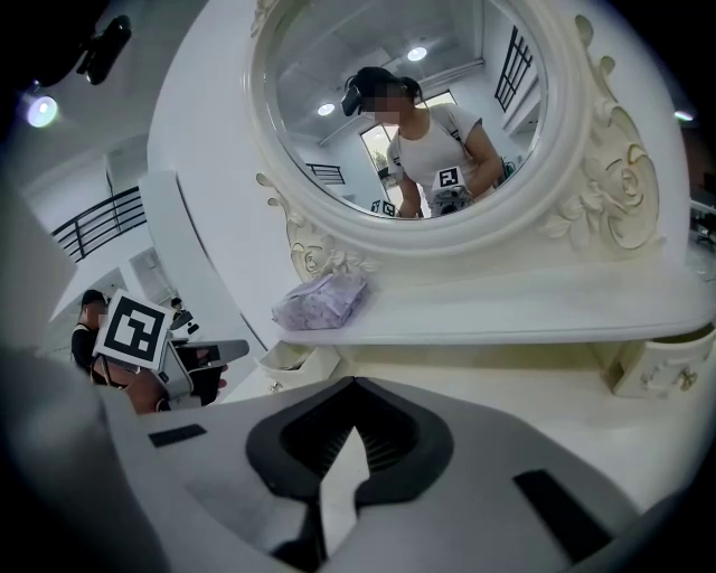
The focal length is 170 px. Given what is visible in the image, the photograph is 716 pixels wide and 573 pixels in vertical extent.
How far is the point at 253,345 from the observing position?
100.4cm

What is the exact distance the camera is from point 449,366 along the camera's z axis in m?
0.215

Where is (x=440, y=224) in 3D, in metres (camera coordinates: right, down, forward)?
(0.105, -0.089, 0.195)

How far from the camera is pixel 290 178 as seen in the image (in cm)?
26.1

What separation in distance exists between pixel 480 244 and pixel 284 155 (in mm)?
368

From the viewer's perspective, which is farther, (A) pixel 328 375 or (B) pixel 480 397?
(A) pixel 328 375

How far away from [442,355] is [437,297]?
0.307 feet

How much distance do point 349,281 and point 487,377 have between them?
24.6 cm

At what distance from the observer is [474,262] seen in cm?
20.1

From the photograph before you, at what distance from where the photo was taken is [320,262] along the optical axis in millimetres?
324

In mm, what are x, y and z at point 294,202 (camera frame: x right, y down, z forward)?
(-116, -170, 279)

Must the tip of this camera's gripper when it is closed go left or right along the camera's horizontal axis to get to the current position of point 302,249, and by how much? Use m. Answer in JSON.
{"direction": "left", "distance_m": 0.112}

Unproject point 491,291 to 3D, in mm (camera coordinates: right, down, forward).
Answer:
(171, -3, 183)

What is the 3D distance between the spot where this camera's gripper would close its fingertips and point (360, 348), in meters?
0.222

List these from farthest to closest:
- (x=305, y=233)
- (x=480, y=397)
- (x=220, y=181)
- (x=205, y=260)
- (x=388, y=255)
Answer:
(x=205, y=260)
(x=220, y=181)
(x=305, y=233)
(x=388, y=255)
(x=480, y=397)

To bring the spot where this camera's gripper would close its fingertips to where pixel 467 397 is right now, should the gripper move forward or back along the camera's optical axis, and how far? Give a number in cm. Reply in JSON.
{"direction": "forward", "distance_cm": 5.8}

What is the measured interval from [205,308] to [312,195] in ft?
3.301

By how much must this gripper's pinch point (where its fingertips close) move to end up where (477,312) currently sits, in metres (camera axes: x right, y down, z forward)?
(0.137, -0.033, 0.054)

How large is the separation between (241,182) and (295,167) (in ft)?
0.706

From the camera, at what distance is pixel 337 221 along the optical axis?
25.9 cm

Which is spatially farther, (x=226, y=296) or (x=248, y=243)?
(x=226, y=296)

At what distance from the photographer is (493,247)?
0.583 ft

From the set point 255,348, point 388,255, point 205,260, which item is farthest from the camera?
point 255,348

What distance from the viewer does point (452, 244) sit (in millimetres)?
197

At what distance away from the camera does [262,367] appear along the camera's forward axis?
269mm

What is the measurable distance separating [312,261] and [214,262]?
2.921 ft

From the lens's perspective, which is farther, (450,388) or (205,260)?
(205,260)
